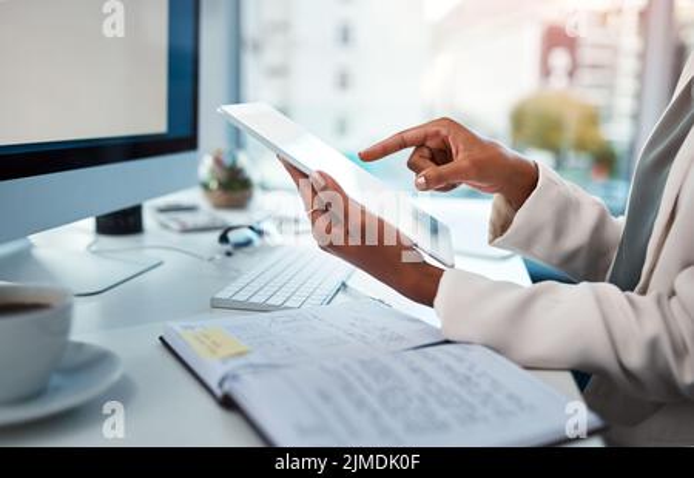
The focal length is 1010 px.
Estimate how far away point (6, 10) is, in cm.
90.6
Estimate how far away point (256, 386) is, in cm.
75.5
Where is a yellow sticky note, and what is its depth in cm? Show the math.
Location: (215, 343)
Opposite edges: (182, 335), (249, 350)
Size in the image = sqrt((249 - 182)^2 + (350 - 335)^2) = 69 px
Actual size: about 5.6 cm
Distance from the camera = focal length * actual size / size in the image = 1010 * 5.6 / 69 = 82.0 cm
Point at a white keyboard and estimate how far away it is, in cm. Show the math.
Location: (286, 281)
Opposite edges: (212, 299), (352, 267)
Size in the image = sqrt((352 - 212)^2 + (299 - 267)^2) = 144 px
Actual size: about 14.8 cm
Distance from the camera = focal length * actual size / size in the image = 1010 * 14.8 / 144 = 103.8 cm
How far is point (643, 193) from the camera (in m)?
1.043
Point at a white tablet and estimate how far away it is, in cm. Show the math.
Location: (346, 175)
Opposite edges: (222, 107), (454, 255)
Size in the image = sqrt((454 - 222)^2 + (255 - 107)^2) = 275 px
Actual size: about 27.0 cm
Distance from the camera = focal length * actual size / size in the image = 1010 * 27.0 / 275 = 99.2 cm
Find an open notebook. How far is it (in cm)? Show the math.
Location: (366, 381)
Opposite edges: (168, 347), (597, 418)
Size in the image = sqrt((597 - 168)^2 + (418 - 347)^2) = 435 px
Actual size: about 33.1 cm
Distance from the camera = focal length * actual size / size in the image = 1010 * 33.1 / 435 = 76.9 cm
